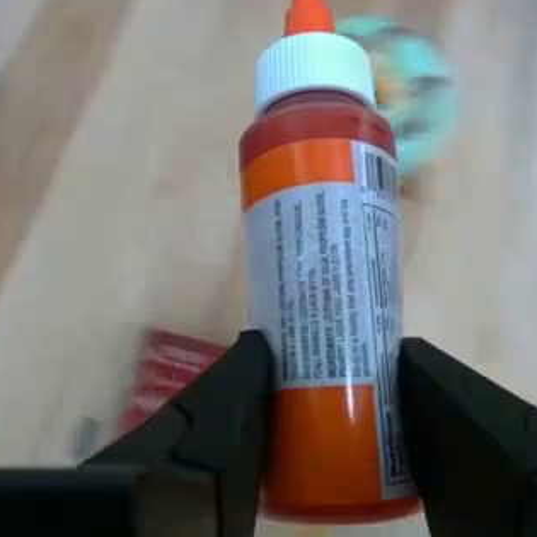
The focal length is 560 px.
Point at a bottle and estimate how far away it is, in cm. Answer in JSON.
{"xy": [317, 278], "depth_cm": 10.0}
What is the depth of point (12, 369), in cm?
22.9
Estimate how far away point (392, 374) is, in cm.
9.9
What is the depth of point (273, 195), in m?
0.11
